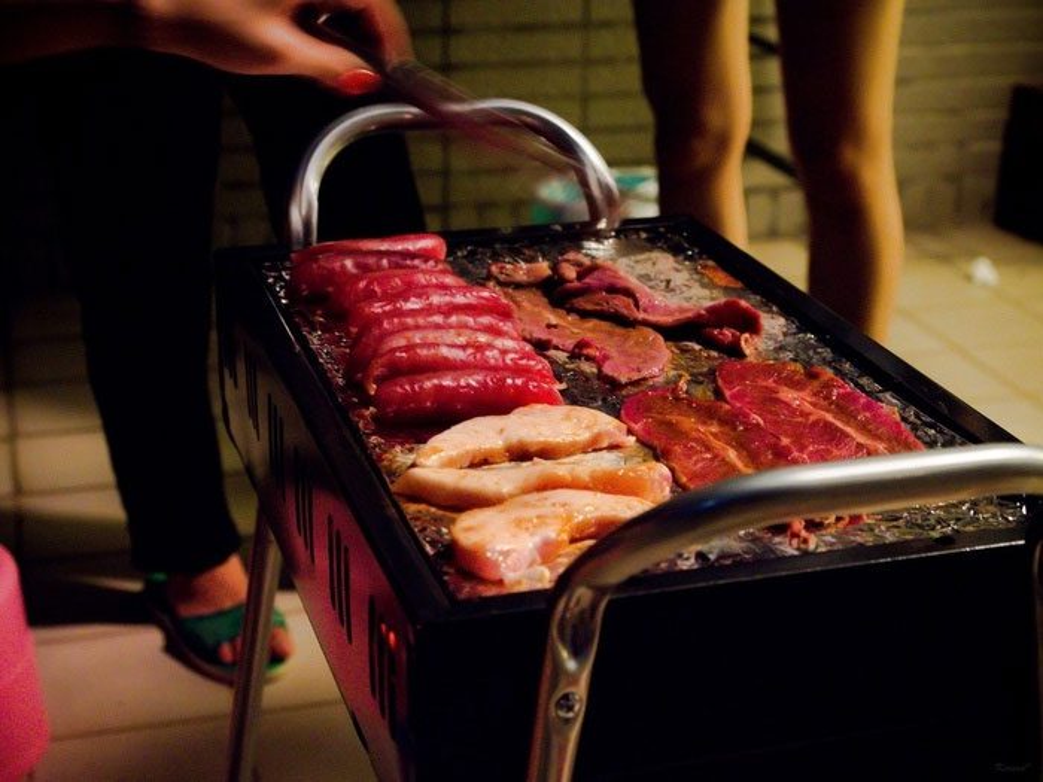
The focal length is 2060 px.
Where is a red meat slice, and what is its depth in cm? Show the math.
Position in the image: (814, 410)
Edge pixels: (717, 374), (923, 449)
Size in the image = √((923 - 717)² + (449 - 374)²) = 219 px
Actual size ≈ 13.7 cm
Distance = focal length × actual size / size in the image = 2060 × 13.7 / 219 = 128.9 cm
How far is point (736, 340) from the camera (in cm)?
140.7
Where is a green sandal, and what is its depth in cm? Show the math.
Position in the image: (203, 633)
Edge pixels: (142, 593), (279, 674)
Size in the image = √((279 - 142)² + (674 - 593)²) = 159 px
Actual size ≈ 14.6 cm
Distance = focal length × actual size / size in the image = 2060 × 14.6 / 159 = 189.2 cm
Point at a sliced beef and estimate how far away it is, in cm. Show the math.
Position in the image: (654, 307)
Edge pixels: (559, 279), (759, 335)
Size in the image = √((759 - 559)² + (335 - 279)²) = 208 px
Actual size ≈ 14.6 cm
Distance = focal length × actual size / size in the image = 2060 × 14.6 / 208 = 144.6 cm
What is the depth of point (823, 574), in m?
1.085
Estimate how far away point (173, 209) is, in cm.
182.3
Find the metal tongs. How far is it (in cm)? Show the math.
Position in the image: (441, 97)
Edge pixels: (304, 17), (569, 172)
Size in the image = √((569 - 304)² + (172 - 17)²) = 307 px
Actual size ≈ 18.1 cm
Distance = focal length × actual size / size in the image = 2060 × 18.1 / 307 = 121.5 cm
